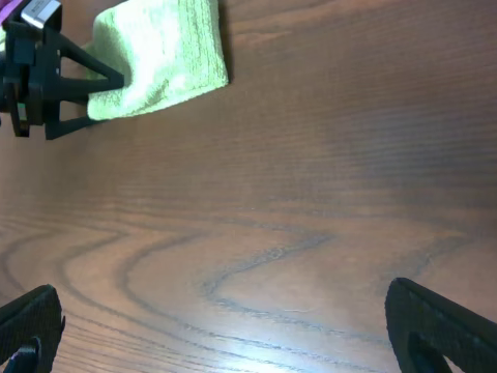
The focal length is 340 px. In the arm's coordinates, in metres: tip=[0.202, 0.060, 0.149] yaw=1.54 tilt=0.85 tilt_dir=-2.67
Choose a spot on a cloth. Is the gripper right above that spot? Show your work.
Cloth: at (163, 57)
Where the gripper would land: (328, 296)
Gap right in the image ≈ -0.129 m
Gap up in the image ≈ 0.216 m
Image right, in the arm's axes = (cos(yaw), sin(yaw)) = (cos(1.54), sin(1.54)) = (0.031, 1.000)
Image up, in the arm's axes = (-sin(yaw), cos(yaw)) = (-1.000, 0.031)
Move = gap right × image right + gap up × image up = -0.129 × (0.031, 1.000) + 0.216 × (-1.000, 0.031) = (-0.220, -0.122) m
Target = tip + move = (0.202, 0.060) + (-0.220, -0.122) = (-0.018, -0.062) m
Length of the move = √((-0.220)² + (-0.122)²) = 0.252 m
Lined up (within 0.02 m)? 0.252 ≥ 0.02, so no
